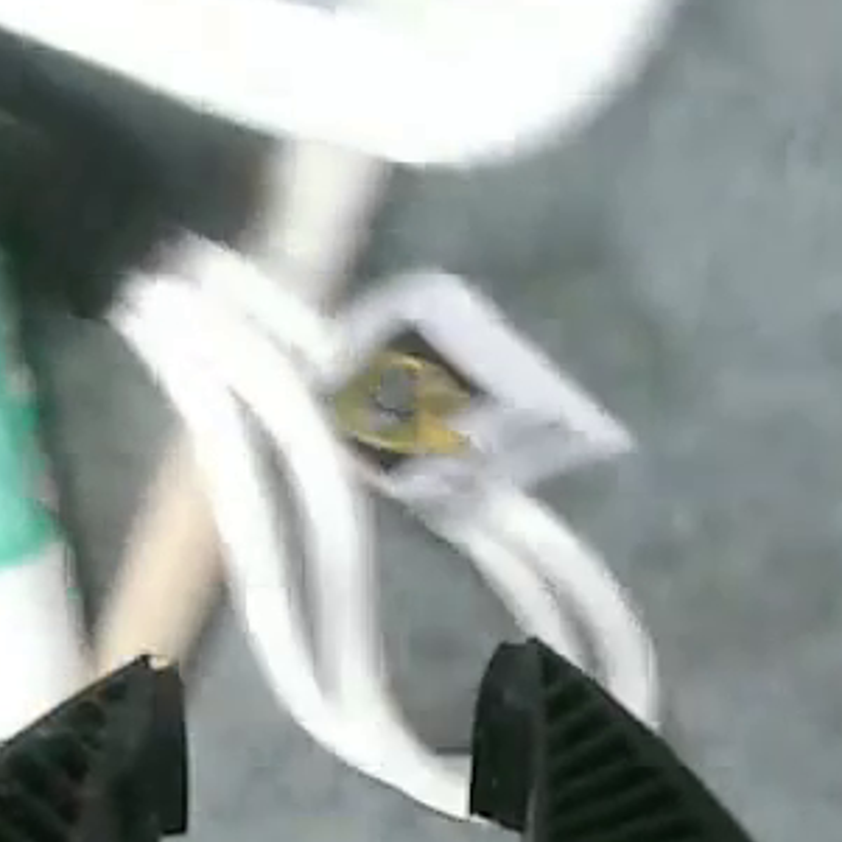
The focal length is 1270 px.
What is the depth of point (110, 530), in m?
0.156
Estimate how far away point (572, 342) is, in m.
0.145
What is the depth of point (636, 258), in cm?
14.1
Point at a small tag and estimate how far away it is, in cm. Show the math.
Location: (448, 404)
Endpoints: (346, 310), (530, 482)
Span in the image = √((530 − 346)² + (482 − 310)²) = 252 px
Real span ≈ 2.9 cm
Distance = focal length × real span / span in the image = 1270 × 2.9 / 252 = 14.6 cm
